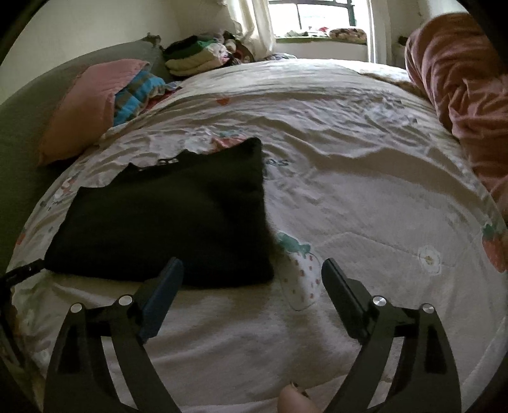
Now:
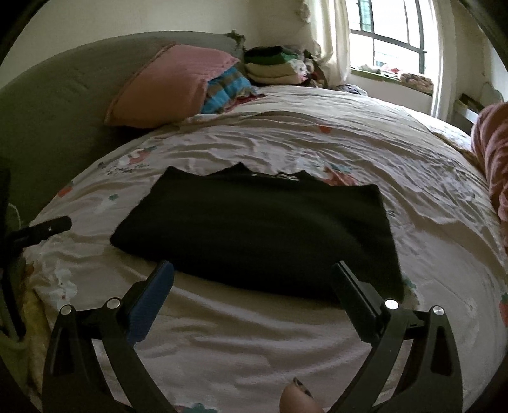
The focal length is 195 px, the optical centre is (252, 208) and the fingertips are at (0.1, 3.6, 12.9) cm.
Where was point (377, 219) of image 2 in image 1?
[242, 174]
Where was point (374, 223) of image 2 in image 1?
[237, 180]
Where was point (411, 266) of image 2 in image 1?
[304, 220]
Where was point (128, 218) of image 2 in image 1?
[52, 243]
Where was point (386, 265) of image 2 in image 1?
[255, 227]
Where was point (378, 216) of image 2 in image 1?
[245, 170]
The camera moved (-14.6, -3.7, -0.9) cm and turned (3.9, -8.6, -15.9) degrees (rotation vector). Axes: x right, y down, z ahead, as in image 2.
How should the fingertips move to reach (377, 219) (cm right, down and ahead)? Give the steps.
In image 1: (242, 174)
Lens distortion: too large to triangulate
Depth ≈ 24.8 cm
Right of the camera ≈ 18.6 cm
Down from the camera ≈ 1.7 cm
Offset = (right, down, depth) - fingertips = (18.6, 1.7, 24.8) - (0.1, 3.6, 12.9) = (18.5, -1.9, 11.9) cm
Between the fingers? no
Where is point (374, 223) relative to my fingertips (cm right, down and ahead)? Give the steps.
In image 1: (237, 180)
Lens distortion: too large to triangulate
Depth ≈ 24.4 cm
Right of the camera ≈ 17.8 cm
Down from the camera ≈ 2.3 cm
Offset = (right, down, depth) - fingertips = (17.8, 2.3, 24.4) - (0.1, 3.6, 12.9) = (17.7, -1.3, 11.5) cm
Between the fingers? no
